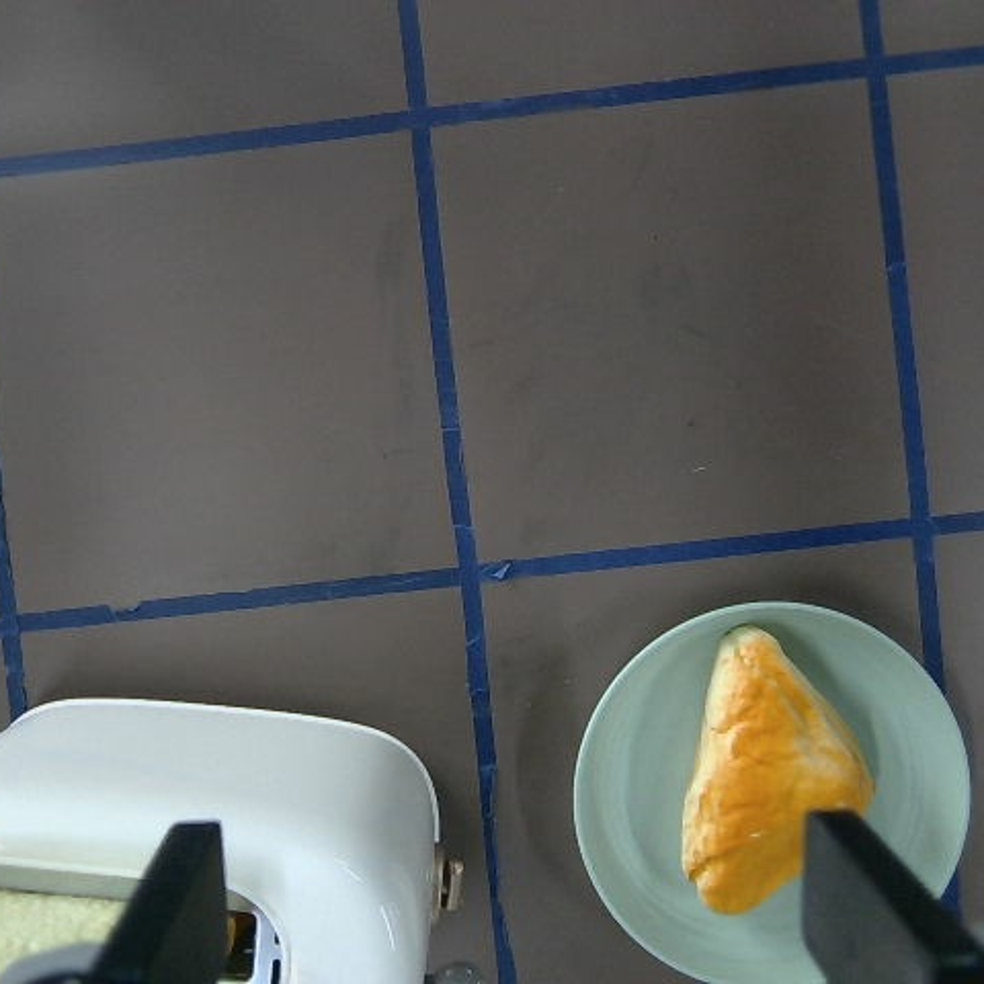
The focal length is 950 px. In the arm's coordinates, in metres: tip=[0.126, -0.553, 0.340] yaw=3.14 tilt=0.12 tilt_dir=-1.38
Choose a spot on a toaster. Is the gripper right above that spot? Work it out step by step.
Toaster: pixel (339, 872)
Spot straight below the gripper: (478, 618)
Error right in the picture ~ -0.055 m
Error up in the picture ~ -0.075 m
Picture right, in the arm's axes = (cos(yaw), sin(yaw)) = (cos(3.14), sin(3.14)) = (-1.000, 0.002)
Picture up, in the arm's axes = (-sin(yaw), cos(yaw)) = (-0.002, -1.000)
Move = error right * picture right + error up * picture up = -0.055 * (-1.000, 0.002) + (-0.075) * (-0.002, -1.000) = (0.055, 0.075) m
Goal = tip + move = (0.126, -0.553) + (0.055, 0.075) = (0.181, -0.478) m
Length of the move = sqrt(0.055**2 + 0.075**2) = 0.093 m
Lined up (within 0.02 m)? 0.093 >= 0.02, so no
